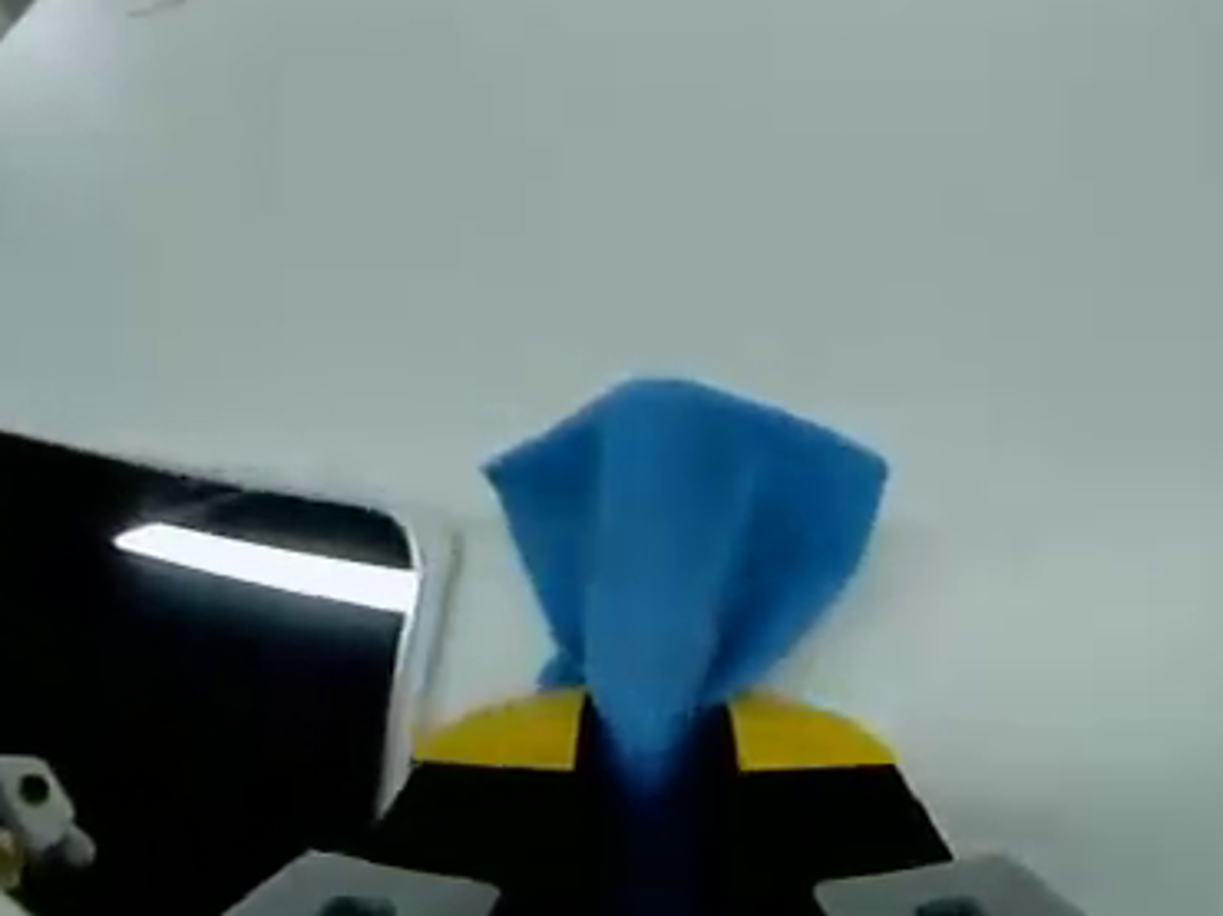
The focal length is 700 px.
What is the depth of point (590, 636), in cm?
10.1
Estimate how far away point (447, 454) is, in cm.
16.8
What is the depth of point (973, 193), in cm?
18.4
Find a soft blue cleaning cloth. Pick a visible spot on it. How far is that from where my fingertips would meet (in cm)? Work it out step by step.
Where the fingertips would meet: at (679, 667), depth ≈ 12.8 cm
Soft blue cleaning cloth: at (689, 517), depth ≈ 10.6 cm
Ahead = object depth − fingertip depth = 10.6 − 12.8 = -2.2 cm
Right of the fingertips ≈ -0.1 cm
Down from the fingertips ≈ -3.5 cm
Distance = √(ahead² + right² + down²) = √((-2.2)² + (-0.1)² + (-3.5)²) = 4.1 cm
